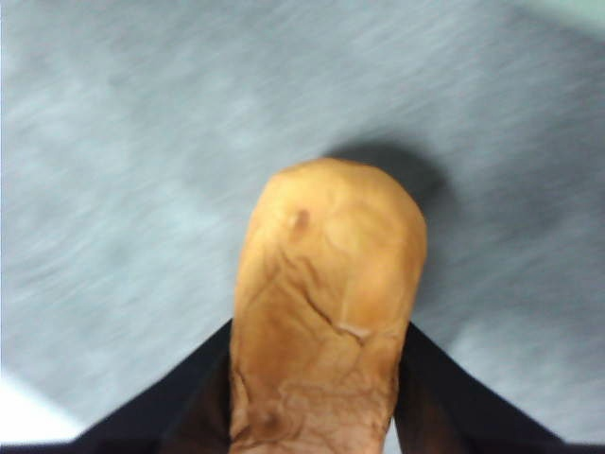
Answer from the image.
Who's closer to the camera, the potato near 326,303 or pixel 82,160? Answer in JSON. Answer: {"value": "potato near 326,303"}
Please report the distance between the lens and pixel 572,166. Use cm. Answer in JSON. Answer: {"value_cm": 11.9}
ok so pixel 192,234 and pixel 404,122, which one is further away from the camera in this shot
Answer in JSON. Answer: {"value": "pixel 192,234"}
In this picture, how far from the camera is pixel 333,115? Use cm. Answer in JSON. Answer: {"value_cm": 13.4}
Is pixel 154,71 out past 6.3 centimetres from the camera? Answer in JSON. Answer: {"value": true}
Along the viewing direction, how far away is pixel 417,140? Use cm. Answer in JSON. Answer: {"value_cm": 12.8}
